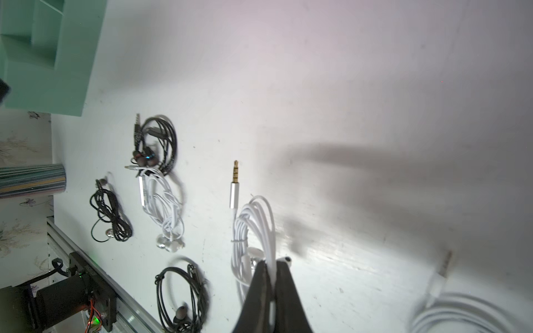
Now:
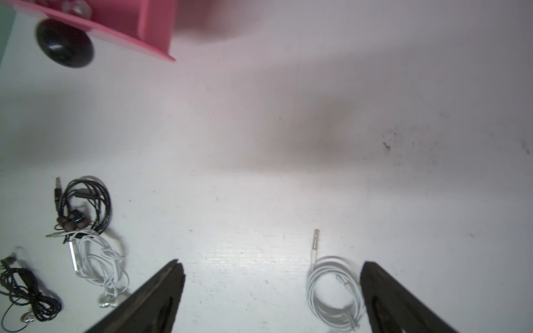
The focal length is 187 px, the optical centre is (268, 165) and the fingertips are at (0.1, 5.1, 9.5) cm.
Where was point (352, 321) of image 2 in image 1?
out of view
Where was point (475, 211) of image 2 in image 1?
out of view
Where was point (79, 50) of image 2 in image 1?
out of view
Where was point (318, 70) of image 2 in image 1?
out of view
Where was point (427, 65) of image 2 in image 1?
out of view
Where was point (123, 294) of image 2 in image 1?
[177, 241]
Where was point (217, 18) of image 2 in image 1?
out of view
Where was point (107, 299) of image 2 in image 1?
[163, 241]
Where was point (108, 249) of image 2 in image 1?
[169, 192]
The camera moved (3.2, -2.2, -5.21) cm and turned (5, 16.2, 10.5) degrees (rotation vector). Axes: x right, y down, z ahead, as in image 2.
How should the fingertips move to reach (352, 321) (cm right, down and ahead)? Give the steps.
Same point in image 1: out of view, so can't triangulate
Estimated depth ~ 17.3 cm
Right of the camera ~ 7.8 cm
Down from the camera ~ 13.5 cm
Offset = (right, down, depth) - fingertips = (7.8, 13.5, 17.3) - (0.1, 5.1, 9.5) = (7.7, 8.4, 7.8) cm
Would closing now pinch that exact spot? no
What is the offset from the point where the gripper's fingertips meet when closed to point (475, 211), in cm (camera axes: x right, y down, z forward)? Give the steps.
Same point in image 1: out of view, so can't triangulate
Estimated depth ~ 15.4 cm
Right of the camera ~ 17.1 cm
Down from the camera ~ 3.6 cm
Offset = (right, down, depth) - fingertips = (17.1, 3.6, 15.4) - (0.1, 5.1, 9.5) = (17.0, -1.5, 5.9) cm
Would closing now pinch that exact spot? no
